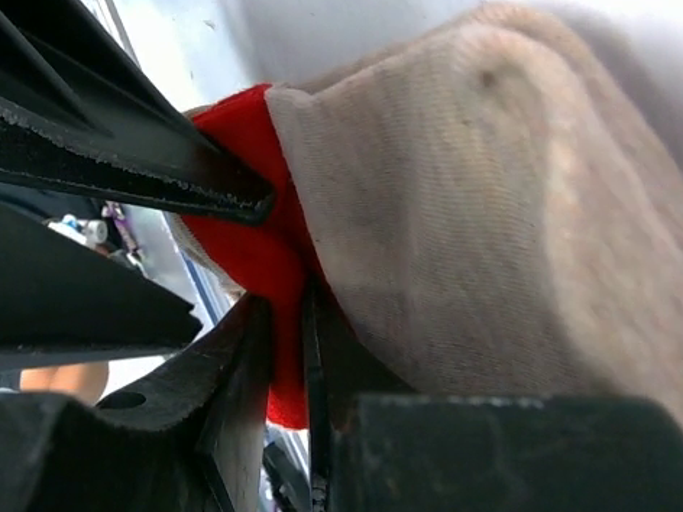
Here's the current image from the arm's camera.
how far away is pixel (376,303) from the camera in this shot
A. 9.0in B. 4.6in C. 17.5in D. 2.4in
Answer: B. 4.6in
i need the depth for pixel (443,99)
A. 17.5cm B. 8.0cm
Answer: B. 8.0cm
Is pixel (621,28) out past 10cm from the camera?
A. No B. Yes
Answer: A. No
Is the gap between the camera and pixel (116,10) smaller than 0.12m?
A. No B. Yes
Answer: A. No
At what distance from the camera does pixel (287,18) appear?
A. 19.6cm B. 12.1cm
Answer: B. 12.1cm
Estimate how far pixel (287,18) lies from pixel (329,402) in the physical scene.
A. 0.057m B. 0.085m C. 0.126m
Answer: B. 0.085m
